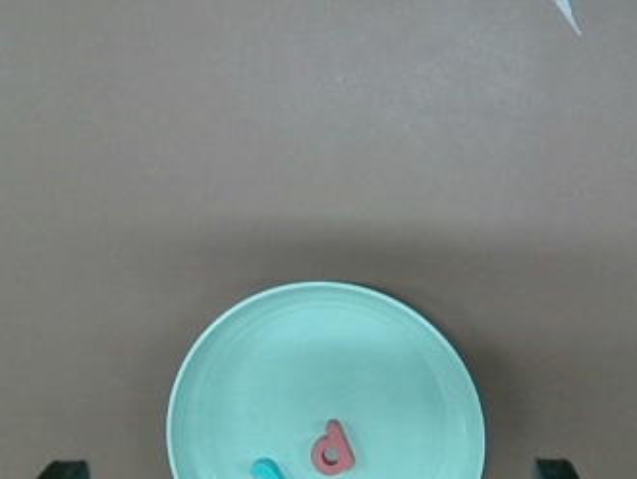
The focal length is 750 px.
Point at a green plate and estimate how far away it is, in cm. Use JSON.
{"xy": [309, 354], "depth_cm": 47.8}
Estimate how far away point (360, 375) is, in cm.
47.6
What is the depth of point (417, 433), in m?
0.47
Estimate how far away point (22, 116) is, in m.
0.49
